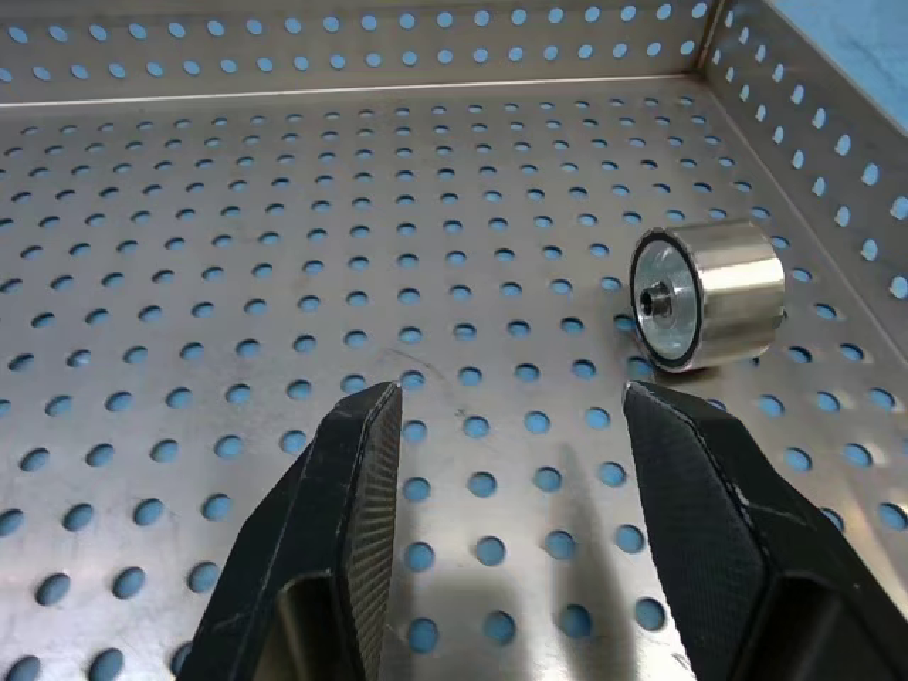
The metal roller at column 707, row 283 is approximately 4 cm in width.
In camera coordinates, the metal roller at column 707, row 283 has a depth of 12 cm.
